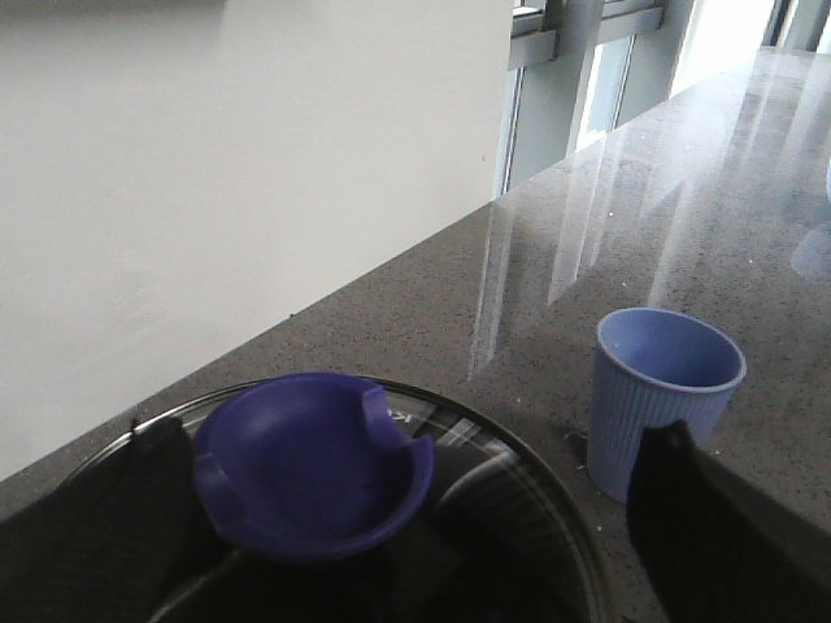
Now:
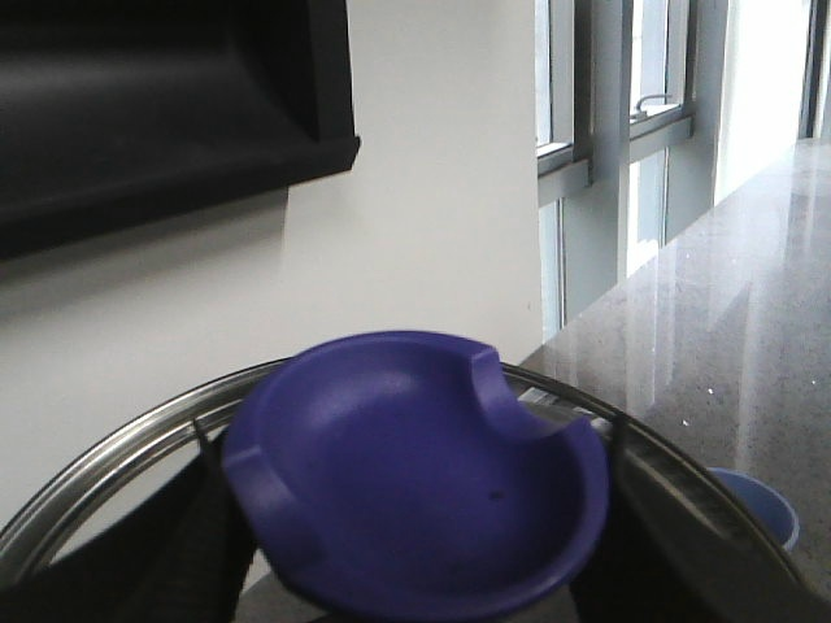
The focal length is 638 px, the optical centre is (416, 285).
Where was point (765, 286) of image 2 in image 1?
[714, 172]
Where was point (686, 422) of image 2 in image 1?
[624, 284]
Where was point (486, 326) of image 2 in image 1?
[438, 169]
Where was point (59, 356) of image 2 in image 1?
out of view
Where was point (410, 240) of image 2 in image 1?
[372, 49]
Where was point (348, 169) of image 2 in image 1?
out of view
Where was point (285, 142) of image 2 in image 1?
out of view
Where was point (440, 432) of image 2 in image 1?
moved
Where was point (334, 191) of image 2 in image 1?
out of view
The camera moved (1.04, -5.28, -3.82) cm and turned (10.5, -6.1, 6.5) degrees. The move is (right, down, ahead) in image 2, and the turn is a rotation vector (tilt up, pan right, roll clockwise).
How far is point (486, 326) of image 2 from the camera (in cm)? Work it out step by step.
Match in image 1: (438, 169)
Lens distortion: small
Without the rotation = (438, 169) rotated by (-10.5, 6.1, -6.5) degrees = (499, 281)
Parallax in y = 281 - 326 = -45 px
Pixels from centre = 281 - 285 = -4 px
Depth = (focal length × move down - pixels from centre × move ahead) / parallax = (638 × (-5.28) - (-4) × (-3.82)) / (-45) = (-3368.64 - 15.28) / (-45) = -3383.92 / (-45) = 75.2 cm
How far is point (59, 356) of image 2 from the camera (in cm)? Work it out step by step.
Match in image 1: out of view, so can't triangulate
Depth ≈ 36.1 cm
